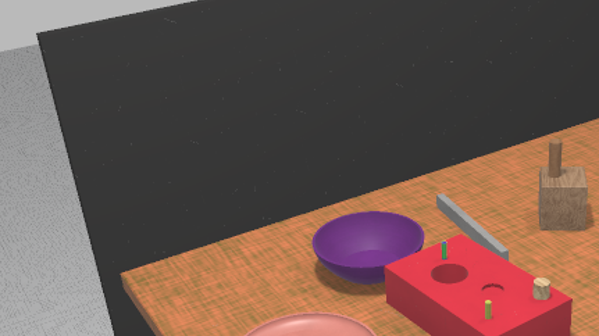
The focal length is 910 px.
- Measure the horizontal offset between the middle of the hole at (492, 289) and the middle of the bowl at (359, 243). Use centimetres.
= 22.9
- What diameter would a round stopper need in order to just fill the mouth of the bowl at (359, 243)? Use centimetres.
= 15.2
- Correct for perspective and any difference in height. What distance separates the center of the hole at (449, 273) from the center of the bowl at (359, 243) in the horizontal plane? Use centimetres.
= 16.2
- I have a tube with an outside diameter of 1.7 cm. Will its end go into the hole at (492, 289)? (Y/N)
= Y.
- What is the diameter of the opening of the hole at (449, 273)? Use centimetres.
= 4.9
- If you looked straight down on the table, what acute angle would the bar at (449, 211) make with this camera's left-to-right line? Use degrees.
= 71
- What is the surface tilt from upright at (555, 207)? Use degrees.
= 0
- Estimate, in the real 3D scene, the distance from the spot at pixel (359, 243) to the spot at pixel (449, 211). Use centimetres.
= 16.1
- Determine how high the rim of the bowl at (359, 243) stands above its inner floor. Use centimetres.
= 4.7
